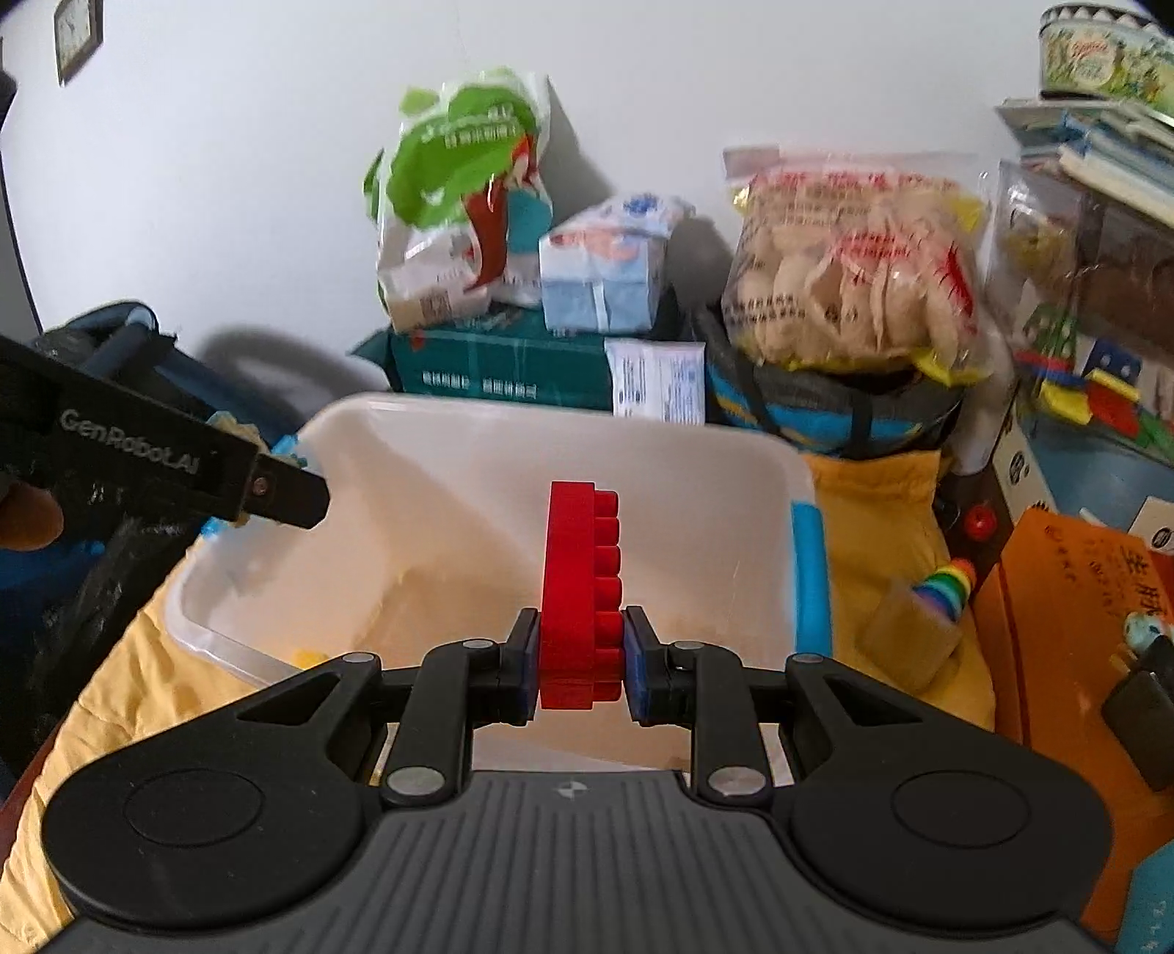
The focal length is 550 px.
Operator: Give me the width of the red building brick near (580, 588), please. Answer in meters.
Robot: 0.020
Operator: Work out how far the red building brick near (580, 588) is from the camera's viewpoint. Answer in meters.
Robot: 0.134
